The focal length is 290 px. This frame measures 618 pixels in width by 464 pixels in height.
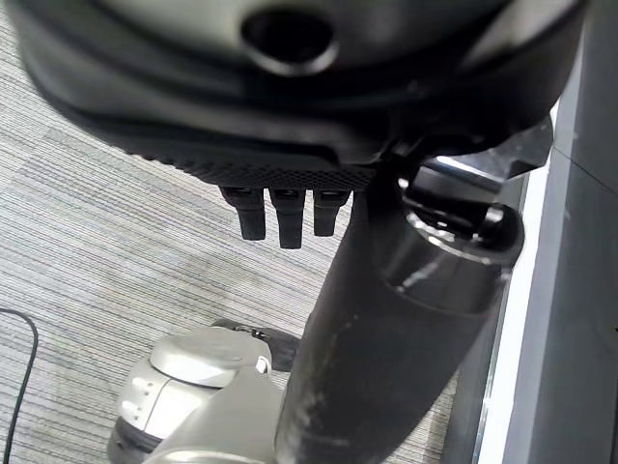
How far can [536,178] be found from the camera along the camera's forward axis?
0.622 metres

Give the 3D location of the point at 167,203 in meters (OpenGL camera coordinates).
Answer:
(-0.259, 0.066, -0.487)

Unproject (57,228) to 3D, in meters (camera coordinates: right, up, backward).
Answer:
(-0.402, 0.022, -0.441)

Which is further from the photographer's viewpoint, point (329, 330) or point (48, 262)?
point (48, 262)

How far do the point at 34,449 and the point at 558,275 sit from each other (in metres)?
0.924

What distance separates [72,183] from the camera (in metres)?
0.453

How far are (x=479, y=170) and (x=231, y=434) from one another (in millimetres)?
150

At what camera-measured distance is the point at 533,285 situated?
1.836ft

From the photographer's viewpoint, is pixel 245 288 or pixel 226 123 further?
pixel 245 288

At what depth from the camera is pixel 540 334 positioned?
1.775 ft

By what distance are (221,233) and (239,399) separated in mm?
367

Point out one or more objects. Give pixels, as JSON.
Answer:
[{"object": "grey panel", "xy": [569, 289]}, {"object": "floor", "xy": [105, 260]}, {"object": "pale vertical strip", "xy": [518, 318]}]

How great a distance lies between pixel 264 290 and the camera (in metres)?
0.519

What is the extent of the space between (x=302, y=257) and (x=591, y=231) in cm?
63.2

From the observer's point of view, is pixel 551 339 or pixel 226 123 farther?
pixel 551 339

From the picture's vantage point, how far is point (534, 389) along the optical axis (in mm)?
515

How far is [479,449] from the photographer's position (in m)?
0.487

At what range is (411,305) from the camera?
2.56 inches
